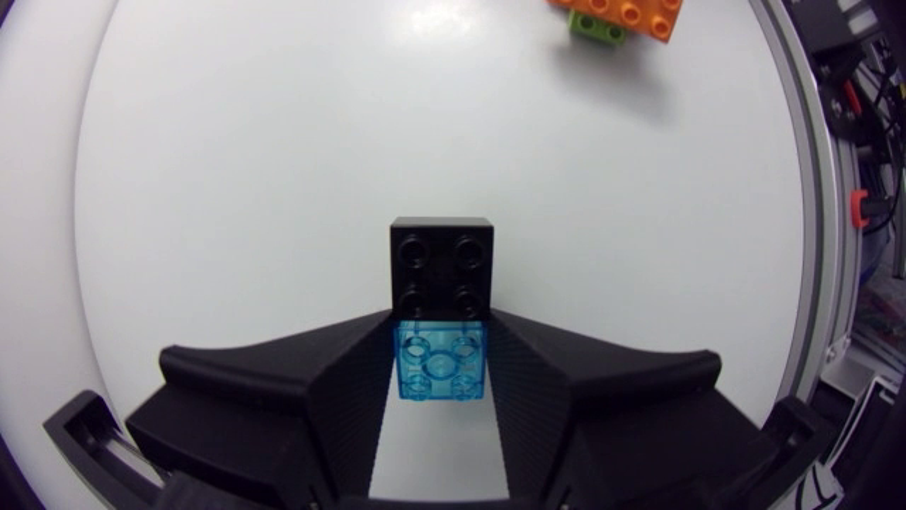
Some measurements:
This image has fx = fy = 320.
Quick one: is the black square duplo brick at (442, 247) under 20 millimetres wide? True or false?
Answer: false
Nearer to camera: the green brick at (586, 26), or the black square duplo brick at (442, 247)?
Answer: The black square duplo brick is closest.
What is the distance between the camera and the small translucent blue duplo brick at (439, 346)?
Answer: Close to 0.10 metres.
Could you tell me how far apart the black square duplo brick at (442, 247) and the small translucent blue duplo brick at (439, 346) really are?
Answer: Roughly 0.03 metres.
